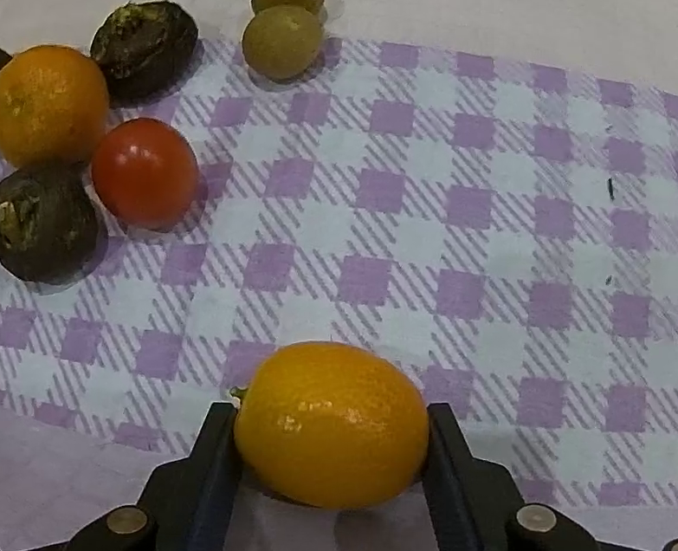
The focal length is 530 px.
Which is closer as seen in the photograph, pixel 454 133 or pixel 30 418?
pixel 30 418

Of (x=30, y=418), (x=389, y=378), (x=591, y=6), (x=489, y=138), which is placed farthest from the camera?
(x=591, y=6)

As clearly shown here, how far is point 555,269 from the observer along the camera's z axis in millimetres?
141

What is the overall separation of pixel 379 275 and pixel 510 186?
4.8cm

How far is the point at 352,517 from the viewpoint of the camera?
0.398ft

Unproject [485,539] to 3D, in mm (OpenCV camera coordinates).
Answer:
(23, 41, 74)

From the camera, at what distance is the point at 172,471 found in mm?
90

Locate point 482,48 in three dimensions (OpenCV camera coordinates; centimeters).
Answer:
(5.0, -7.8, 16.9)

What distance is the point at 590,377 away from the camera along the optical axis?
0.131 metres

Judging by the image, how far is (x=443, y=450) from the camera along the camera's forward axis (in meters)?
0.100

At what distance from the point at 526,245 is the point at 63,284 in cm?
13.6

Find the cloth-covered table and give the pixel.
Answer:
[590, 214]

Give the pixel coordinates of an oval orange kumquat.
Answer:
(333, 424)

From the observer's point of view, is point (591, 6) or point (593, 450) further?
point (591, 6)

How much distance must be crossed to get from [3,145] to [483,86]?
0.504 ft

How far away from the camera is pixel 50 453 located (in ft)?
0.416

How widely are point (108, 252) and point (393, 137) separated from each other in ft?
0.302

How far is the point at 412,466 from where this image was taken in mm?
105

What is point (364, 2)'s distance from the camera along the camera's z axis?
17.9cm
